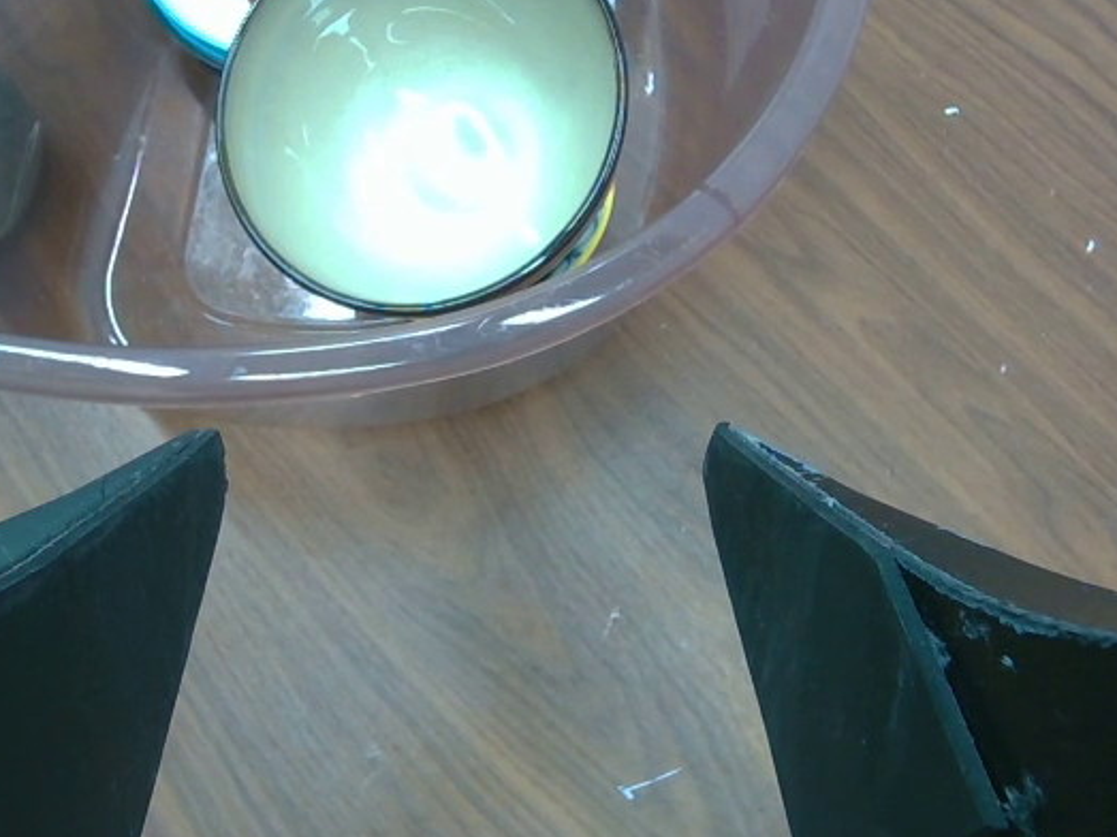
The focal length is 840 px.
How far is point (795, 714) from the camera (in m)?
0.109
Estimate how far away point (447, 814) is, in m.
0.311
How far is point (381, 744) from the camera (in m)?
0.319
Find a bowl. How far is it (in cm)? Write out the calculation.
Pixel: (426, 86)
Edge pixels: (218, 107), (624, 107)
Apparent span = 624 - 218 = 406 px
Actual span ≈ 12.9 cm
Depth = focal length × actual span / apparent span = 840 × 12.9 / 406 = 26.7 cm
